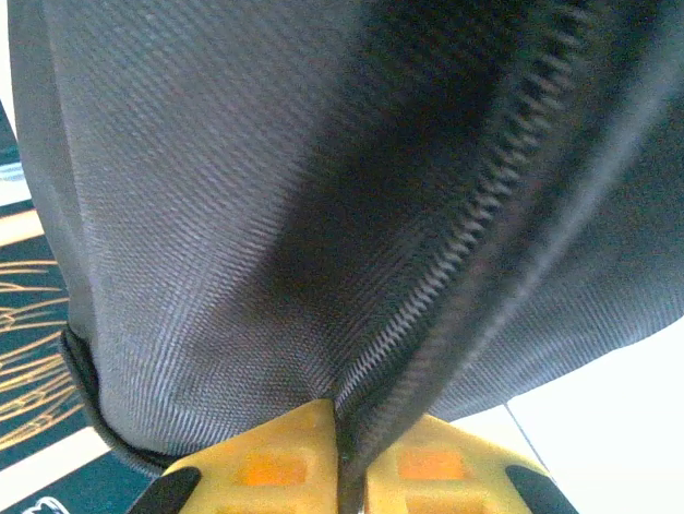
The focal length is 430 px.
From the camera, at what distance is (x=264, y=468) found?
0.225ft

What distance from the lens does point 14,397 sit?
22.83 inches

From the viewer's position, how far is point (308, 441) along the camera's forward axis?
70 mm

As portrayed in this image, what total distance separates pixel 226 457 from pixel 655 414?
5.80 inches

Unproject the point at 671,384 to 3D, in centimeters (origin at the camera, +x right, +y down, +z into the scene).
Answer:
(10.5, 4.1, 13.5)

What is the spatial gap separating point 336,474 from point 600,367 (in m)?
0.131

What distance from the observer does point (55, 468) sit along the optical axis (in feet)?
1.849

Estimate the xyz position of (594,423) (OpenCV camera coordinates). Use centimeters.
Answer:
(9.7, 6.4, 16.3)

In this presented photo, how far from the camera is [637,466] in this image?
6.09 inches

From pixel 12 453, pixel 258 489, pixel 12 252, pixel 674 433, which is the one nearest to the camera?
pixel 258 489

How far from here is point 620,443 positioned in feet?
0.515

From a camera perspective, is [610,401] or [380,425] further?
[610,401]

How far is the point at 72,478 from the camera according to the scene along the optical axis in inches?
22.28

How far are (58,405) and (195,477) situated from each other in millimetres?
676

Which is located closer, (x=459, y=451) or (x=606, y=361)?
(x=459, y=451)

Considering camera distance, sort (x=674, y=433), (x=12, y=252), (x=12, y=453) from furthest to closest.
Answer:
(x=12, y=252) → (x=12, y=453) → (x=674, y=433)

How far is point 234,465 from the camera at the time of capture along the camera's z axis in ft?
0.212

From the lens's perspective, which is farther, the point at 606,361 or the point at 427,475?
the point at 606,361

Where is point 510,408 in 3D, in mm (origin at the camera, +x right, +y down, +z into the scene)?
(77, 70, 195)

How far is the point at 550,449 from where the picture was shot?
18.5 cm

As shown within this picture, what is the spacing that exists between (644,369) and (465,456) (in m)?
0.111

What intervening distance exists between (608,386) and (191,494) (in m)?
0.152

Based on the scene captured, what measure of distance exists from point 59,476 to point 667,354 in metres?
0.693
